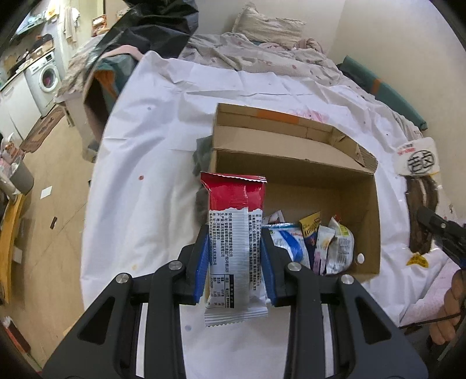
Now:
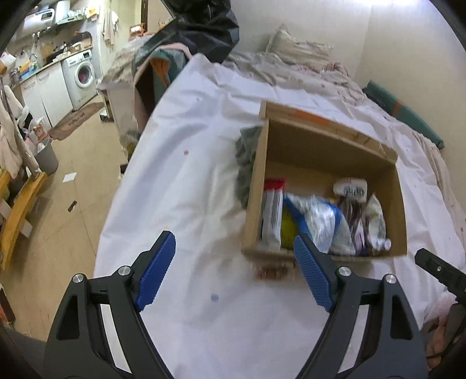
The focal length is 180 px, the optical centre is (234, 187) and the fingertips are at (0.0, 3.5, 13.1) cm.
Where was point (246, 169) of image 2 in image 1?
[203, 191]
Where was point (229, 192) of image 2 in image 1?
[189, 220]
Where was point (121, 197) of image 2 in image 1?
[87, 238]
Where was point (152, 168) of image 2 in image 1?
[110, 203]
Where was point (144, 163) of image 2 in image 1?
[101, 199]
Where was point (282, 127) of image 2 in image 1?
[232, 155]
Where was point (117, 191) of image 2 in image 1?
[84, 230]
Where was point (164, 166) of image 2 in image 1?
[120, 198]
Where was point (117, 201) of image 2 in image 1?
[86, 241]
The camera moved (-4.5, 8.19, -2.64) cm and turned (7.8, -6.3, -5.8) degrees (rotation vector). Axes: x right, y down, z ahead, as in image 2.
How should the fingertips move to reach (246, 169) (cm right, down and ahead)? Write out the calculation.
Match in image 1: (203, 191)
Lens distortion: small
With the camera's turn undone = (203, 191) rotated by (-7.8, 6.3, 5.8) degrees = (221, 213)
Shift in y = 213 - 169 = 44 px
Pixels from centre = 213 - 187 = 26 px
Depth = (focal length × move down - pixels from centre × move ahead) / shift = (180 × 8.19 - 26 × (-2.64)) / 44 = (1474.2 - (-68.64)) / 44 = 1542.84 / 44 = 35.1 cm
Right of the camera = (x - centre x) × depth / focal length = (246 - 234) × 35.1 / 180 = 2.3 cm
Down from the camera = (y - centre y) × depth / focal length = (169 - 187) × 35.1 / 180 = -3.5 cm
Offset = (right, down, depth) - fingertips = (2.3, -3.5, 35.1) - (0.0, 3.5, 13.1) = (2.3, -7.0, 22.0) cm
If I closed now, would that point be between the fingertips? no
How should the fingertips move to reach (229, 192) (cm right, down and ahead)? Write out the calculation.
Match in image 1: (189, 220)
Lens distortion: small
With the camera's turn undone = (189, 220) rotated by (-7.8, 6.3, 5.8) degrees = (204, 241)
Shift in y = 241 - 192 = 49 px
Pixels from centre = 241 - 187 = 54 px
Depth = (focal length × move down - pixels from centre × move ahead) / shift = (180 × 8.19 - 54 × (-2.64)) / 49 = (1474.2 - (-142.56)) / 49 = 1616.76 / 49 = 33.0 cm
Right of the camera = (x - centre x) × depth / focal length = (229 - 234) × 33.0 / 180 = -0.9 cm
Down from the camera = (y - centre y) × depth / focal length = (192 - 187) × 33.0 / 180 = 0.9 cm
Offset = (right, down, depth) - fingertips = (-0.9, 0.9, 33.0) - (0.0, 3.5, 13.1) = (-0.9, -2.6, 19.9) cm
If I closed now, would that point be between the fingertips? no
